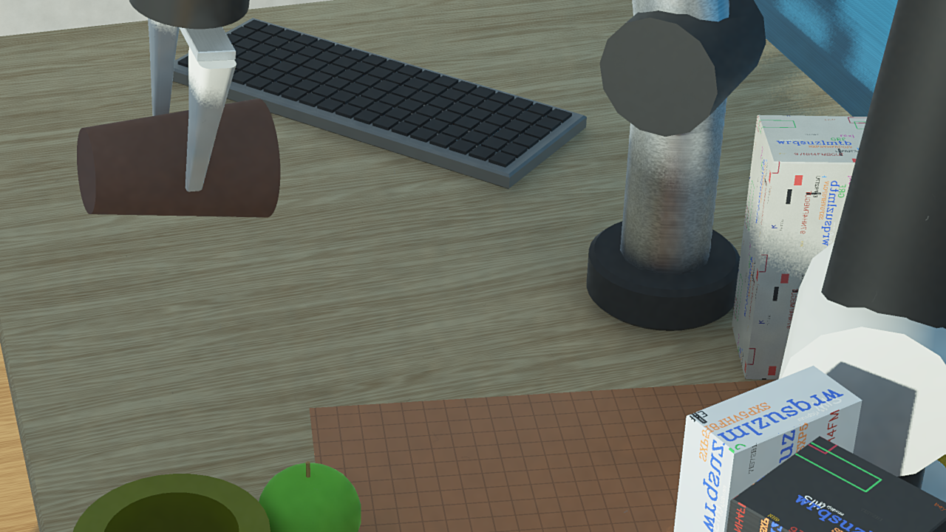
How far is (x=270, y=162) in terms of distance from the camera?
109.6cm

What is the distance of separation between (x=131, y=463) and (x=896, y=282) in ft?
1.612

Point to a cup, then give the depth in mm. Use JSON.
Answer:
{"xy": [157, 165], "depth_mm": 1076}

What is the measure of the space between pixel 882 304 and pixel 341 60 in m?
0.754

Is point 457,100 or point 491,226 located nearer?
point 491,226

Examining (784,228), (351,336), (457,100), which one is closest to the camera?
(784,228)

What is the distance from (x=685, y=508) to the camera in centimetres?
95.2

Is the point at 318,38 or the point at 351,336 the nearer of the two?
the point at 351,336

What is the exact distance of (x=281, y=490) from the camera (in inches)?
41.33

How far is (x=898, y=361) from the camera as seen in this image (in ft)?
3.218

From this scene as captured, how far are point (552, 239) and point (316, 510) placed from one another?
0.423 m

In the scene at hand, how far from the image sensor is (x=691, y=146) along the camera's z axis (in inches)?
48.89

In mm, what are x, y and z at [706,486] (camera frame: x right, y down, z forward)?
(119, 113, 930)

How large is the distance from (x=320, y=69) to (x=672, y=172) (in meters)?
0.465

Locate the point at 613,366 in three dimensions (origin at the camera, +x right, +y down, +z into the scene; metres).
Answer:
(0.097, 0.069, 1.259)

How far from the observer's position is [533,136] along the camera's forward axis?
1.513 meters

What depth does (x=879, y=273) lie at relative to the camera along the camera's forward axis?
97.8cm

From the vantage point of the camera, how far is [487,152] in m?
1.484
